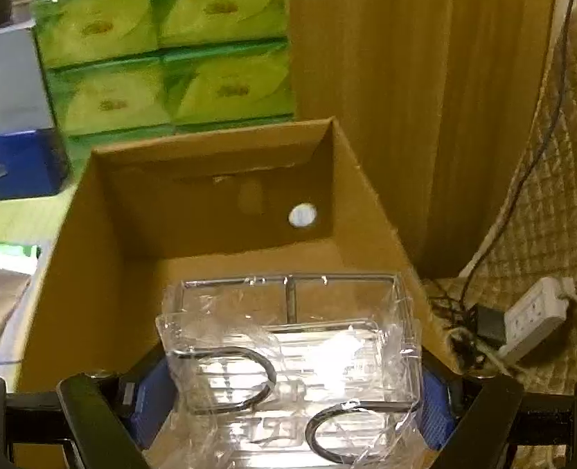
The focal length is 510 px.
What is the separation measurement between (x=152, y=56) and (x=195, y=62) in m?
0.046

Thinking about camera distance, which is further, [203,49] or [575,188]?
[575,188]

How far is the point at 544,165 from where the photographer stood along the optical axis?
2.439ft

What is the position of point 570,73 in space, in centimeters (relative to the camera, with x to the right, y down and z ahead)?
(41.3, -23.4, 65.4)

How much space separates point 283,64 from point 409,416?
45.2cm

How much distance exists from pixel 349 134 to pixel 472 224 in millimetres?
344

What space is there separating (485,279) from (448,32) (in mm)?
443

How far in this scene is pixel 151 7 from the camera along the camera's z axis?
1.523ft

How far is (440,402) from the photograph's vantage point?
9.9 cm

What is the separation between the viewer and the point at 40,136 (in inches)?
21.58

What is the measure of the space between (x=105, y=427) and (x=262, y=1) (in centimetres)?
46.7

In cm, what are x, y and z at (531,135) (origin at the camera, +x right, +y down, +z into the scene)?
(39.1, -15.8, 76.2)

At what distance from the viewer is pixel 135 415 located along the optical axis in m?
0.098

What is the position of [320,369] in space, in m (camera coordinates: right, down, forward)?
(0.008, 0.033, 0.125)

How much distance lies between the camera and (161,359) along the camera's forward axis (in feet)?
0.400

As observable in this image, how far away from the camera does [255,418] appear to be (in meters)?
0.113

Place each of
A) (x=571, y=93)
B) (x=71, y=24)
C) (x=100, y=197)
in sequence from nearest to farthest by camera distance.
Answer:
(x=100, y=197) < (x=71, y=24) < (x=571, y=93)

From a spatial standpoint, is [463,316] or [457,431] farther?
[463,316]

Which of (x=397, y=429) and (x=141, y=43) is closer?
(x=397, y=429)

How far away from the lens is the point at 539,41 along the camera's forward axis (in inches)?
30.38

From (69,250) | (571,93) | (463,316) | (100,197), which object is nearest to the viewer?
(69,250)

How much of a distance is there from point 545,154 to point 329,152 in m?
0.475

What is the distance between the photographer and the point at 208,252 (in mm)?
492
